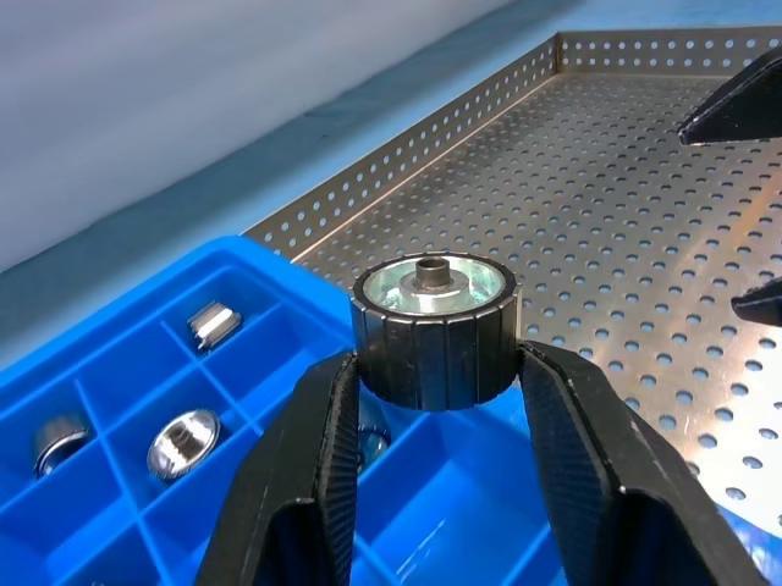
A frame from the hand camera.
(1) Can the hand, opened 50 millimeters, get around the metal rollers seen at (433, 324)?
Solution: yes
